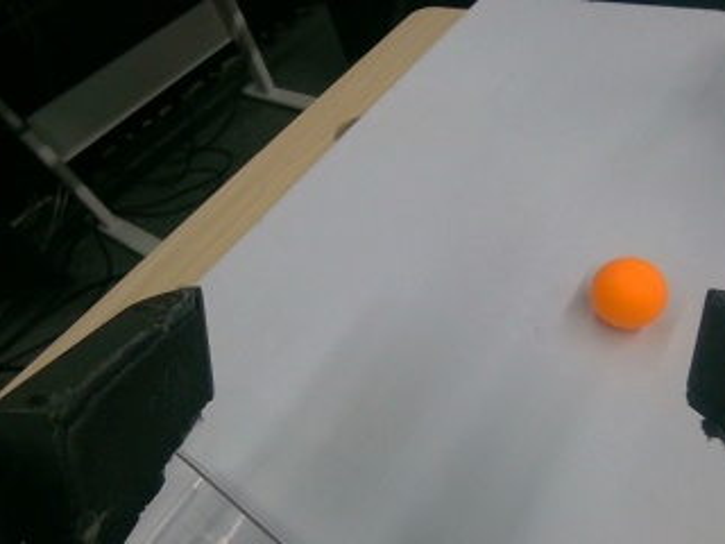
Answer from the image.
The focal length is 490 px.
Taking depth into account, point column 381, row 23 and point column 273, row 227 are 1199 millimeters apart.
Measured in 3D, the distance from point column 680, row 332 to point column 680, row 245 is 65 millimeters.
From the viewpoint of this photo, point column 499, row 431 is 263 millimeters away.
The depth of point column 273, row 227 is 415 millimeters.
The camera sees point column 424, row 302 at a depth of 329 millimeters.
Subtracting the depth of point column 680, row 245 from that of point column 381, row 23 gives 1101 millimeters.
Checking point column 340, row 286 against point column 680, row 332, the farther from the camera turns out to be point column 340, row 286.
